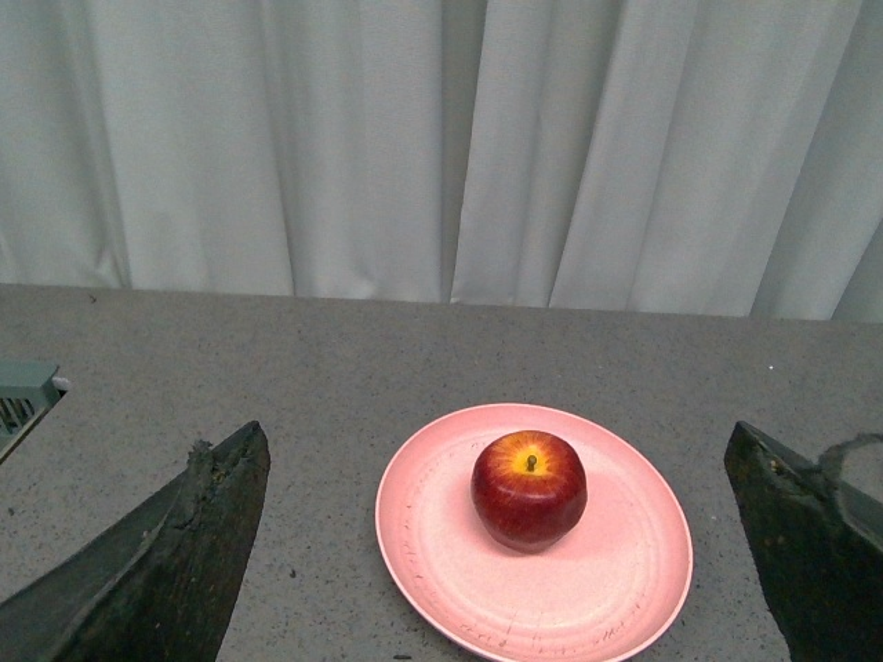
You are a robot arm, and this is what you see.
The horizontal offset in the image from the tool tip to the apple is 0.048 meters to the right.
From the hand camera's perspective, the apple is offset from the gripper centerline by 0.199 meters down.
